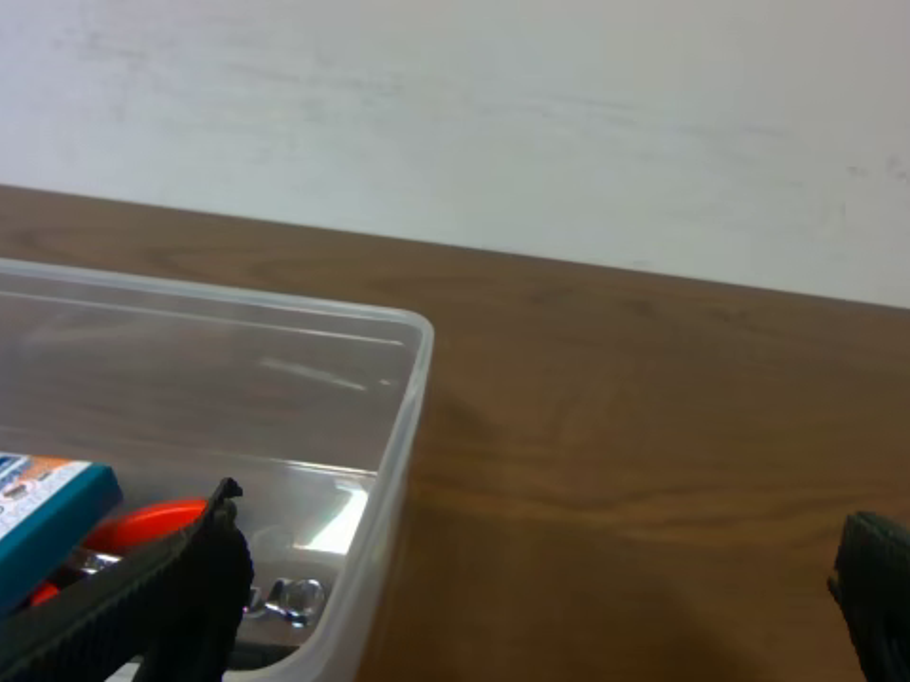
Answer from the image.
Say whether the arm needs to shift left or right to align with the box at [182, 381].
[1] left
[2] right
1
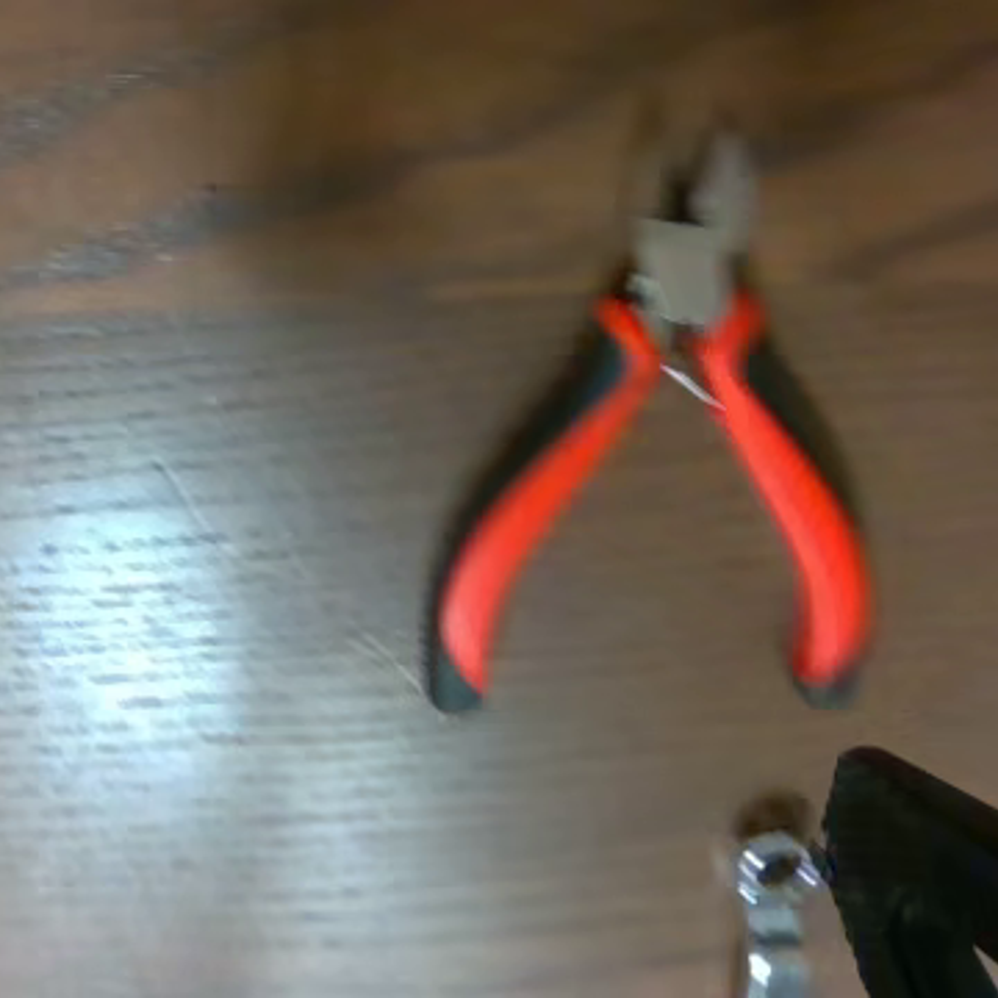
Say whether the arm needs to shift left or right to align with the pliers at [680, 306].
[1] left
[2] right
2
